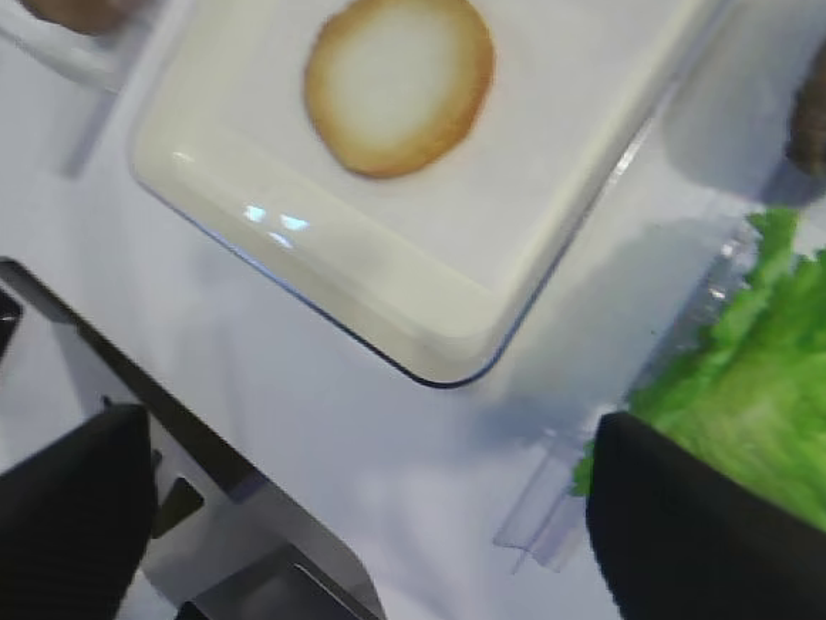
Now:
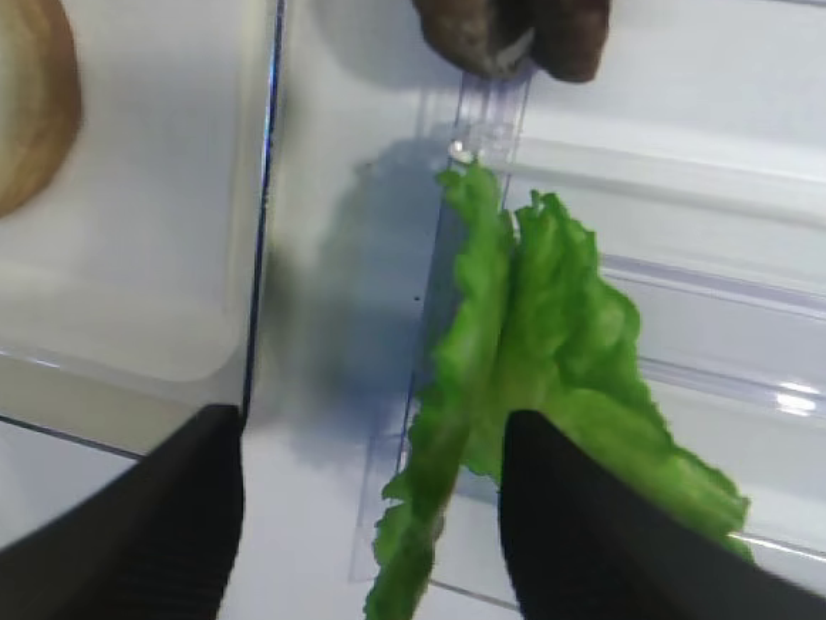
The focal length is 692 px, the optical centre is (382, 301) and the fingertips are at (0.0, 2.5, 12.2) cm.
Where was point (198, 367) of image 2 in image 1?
[456, 327]
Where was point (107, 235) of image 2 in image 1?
[442, 215]
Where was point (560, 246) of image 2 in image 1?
[820, 281]
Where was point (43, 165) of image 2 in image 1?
[431, 154]
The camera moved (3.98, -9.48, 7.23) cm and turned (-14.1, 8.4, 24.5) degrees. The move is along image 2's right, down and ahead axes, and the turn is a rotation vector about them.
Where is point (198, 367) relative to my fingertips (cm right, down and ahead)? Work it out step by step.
Same point in image 1: (456, 327)
Lens distortion: small
Without the rotation = (456, 327) rotated by (14.1, -8.4, -24.5) degrees = (325, 148)
Parallax in y = 148 - 367 = -219 px
Pixels from centre = 148 - 301 = -153 px
Depth = (focal length * move down - pixels from centre * move ahead) / parallax = (692 * (-9.48) - (-153) * 7.23) / (-219) = (-6560.16 - (-1106.19)) / (-219) = -5453.97 / (-219) = 24.9 cm
Right of the camera = (x - centre x) * depth / focal length = (198 - 382) * 24.9 / 692 = -6.6 cm
Down from the camera = (y - centre y) * depth / focal length = (367 - 301) * 24.9 / 692 = 2.4 cm
Offset = (right, down, depth) - fingertips = (-6.6, 2.4, 24.9) - (0.0, 2.5, 12.2) = (-6.6, -0.1, 12.7) cm
Between the fingers? no
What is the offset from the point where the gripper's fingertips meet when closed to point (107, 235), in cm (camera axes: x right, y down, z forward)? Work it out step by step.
Same point in image 1: (442, 215)
Lens distortion: small
Without the rotation = (442, 215) rotated by (14.1, -8.4, -24.5) degrees = (262, 41)
Parallax in y = 41 - 235 = -194 px
Pixels from centre = 41 - 301 = -260 px
Depth = (focal length * move down - pixels from centre * move ahead) / parallax = (692 * (-9.48) - (-260) * 7.23) / (-194) = (-6560.16 - (-1879.8)) / (-194) = -4680.36 / (-194) = 24.1 cm
Right of the camera = (x - centre x) * depth / focal length = (107 - 382) * 24.1 / 692 = -9.6 cm
Down from the camera = (y - centre y) * depth / focal length = (235 - 301) * 24.1 / 692 = -2.3 cm
Offset = (right, down, depth) - fingertips = (-9.6, -2.3, 24.1) - (0.0, 2.5, 12.2) = (-9.6, -4.8, 11.9) cm
Between the fingers? no
